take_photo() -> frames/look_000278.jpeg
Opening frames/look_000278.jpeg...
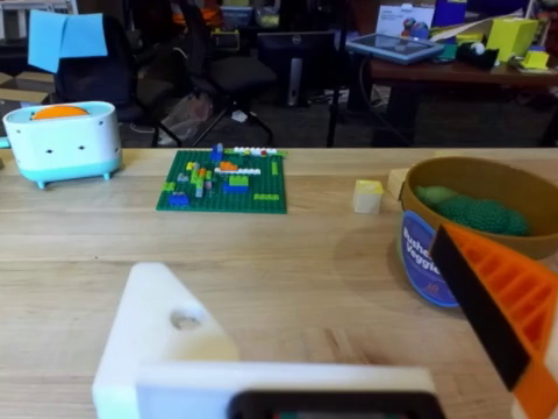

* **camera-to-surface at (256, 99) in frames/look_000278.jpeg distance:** 3.3 m
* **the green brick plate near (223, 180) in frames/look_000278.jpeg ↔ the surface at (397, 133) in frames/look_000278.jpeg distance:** 1.2 m
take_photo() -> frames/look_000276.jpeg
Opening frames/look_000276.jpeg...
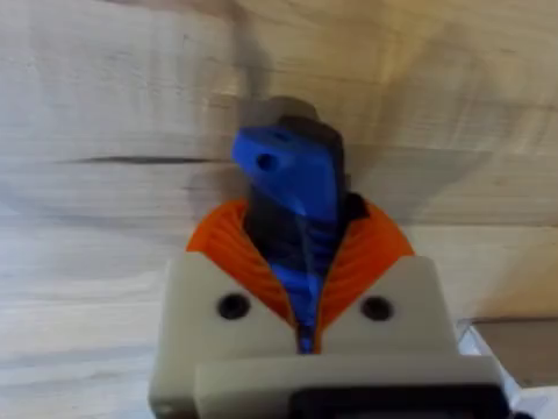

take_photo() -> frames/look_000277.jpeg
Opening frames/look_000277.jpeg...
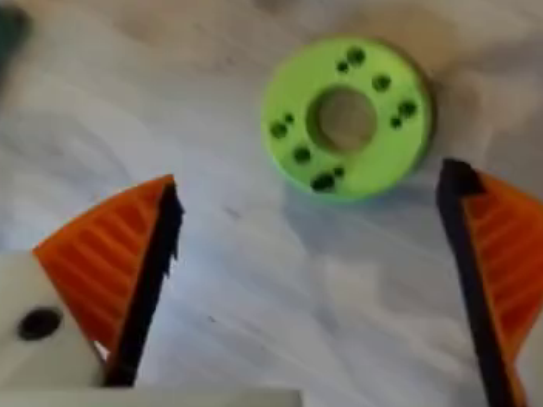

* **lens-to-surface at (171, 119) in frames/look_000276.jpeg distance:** 0.2 m
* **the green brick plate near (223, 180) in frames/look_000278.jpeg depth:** 0.6 m
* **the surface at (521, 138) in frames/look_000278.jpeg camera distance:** 2.7 m
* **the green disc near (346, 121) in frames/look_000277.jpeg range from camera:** 0.3 m
